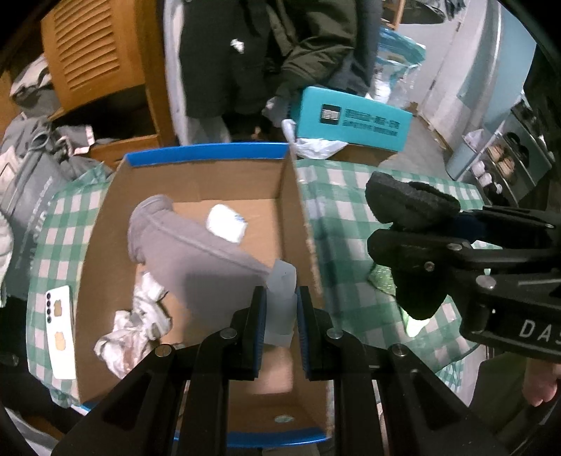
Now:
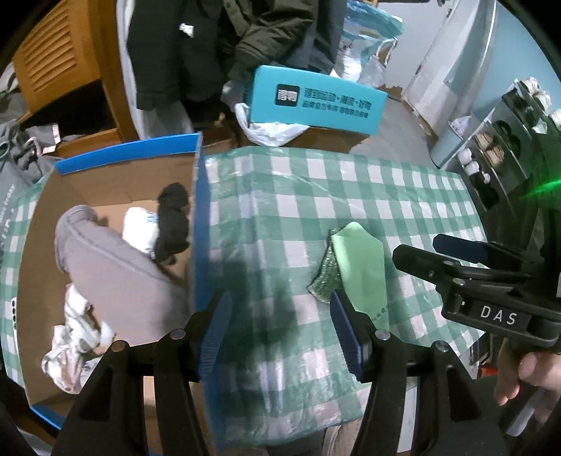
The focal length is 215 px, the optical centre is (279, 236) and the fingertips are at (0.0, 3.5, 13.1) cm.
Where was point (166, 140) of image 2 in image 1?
[252, 146]
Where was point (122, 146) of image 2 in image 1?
[202, 146]
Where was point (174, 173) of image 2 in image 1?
[256, 176]
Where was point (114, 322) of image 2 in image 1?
[200, 308]
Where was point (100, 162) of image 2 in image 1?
[179, 159]
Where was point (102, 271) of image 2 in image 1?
[189, 259]
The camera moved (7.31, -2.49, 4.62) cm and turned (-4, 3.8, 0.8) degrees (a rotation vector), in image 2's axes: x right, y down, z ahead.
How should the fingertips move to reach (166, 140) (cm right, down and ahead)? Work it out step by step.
In image 1: (252, 146)
Lens distortion: too large to triangulate
Depth ≈ 18.2 cm
Right of the camera ≈ -11.5 cm
Down from the camera ≈ -9.7 cm
Offset = (right, down, depth) - fingertips = (-11.5, -9.7, 18.2) - (0.0, 3.5, 13.1) = (-11.5, -13.2, 5.1) cm
Is that point where the fingertips would close? no
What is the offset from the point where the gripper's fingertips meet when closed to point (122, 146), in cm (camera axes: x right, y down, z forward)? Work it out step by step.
In image 1: (202, 146)
Lens distortion: too large to triangulate
Depth ≈ 17.1 cm
Right of the camera ≈ -16.9 cm
Down from the camera ≈ -9.7 cm
Offset = (right, down, depth) - fingertips = (-16.9, -9.7, 17.1) - (0.0, 3.5, 13.1) = (-16.9, -13.2, 4.0) cm
Is that point where the fingertips would close? no
